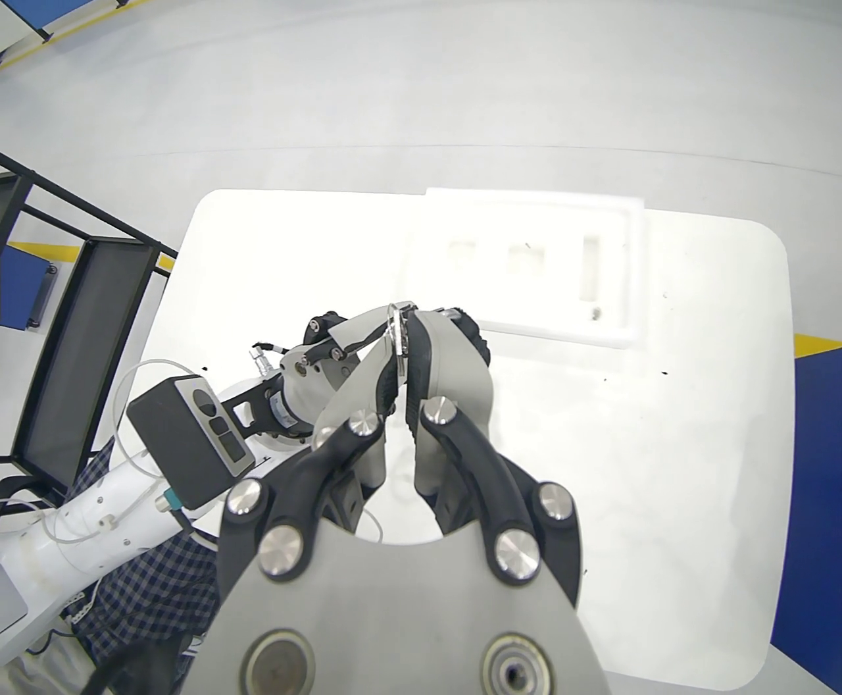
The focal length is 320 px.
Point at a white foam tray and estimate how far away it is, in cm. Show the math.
Position in the image: (526, 211)
Endpoints: (420, 258), (643, 273)
Apparent size = √((643 - 420)² + (273 - 258)²) = 224 px
Actual size ≈ 30.5 cm
Distance = focal length · actual size / apparent size = 320 · 30.5 / 224 = 43.6 cm
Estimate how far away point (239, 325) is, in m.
0.55
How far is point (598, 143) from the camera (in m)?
1.15
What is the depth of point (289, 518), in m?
0.06
